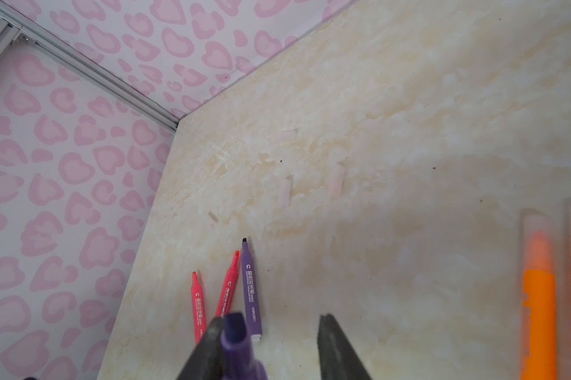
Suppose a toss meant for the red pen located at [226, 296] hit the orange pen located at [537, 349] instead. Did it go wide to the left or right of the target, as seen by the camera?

right

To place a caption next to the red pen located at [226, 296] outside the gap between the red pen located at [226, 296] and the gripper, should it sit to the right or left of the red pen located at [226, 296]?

left

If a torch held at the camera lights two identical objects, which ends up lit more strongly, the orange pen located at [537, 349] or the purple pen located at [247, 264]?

the orange pen

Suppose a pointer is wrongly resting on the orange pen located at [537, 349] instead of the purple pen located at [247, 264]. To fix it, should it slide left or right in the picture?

left

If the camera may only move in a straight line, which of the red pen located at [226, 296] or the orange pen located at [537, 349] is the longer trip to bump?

the red pen

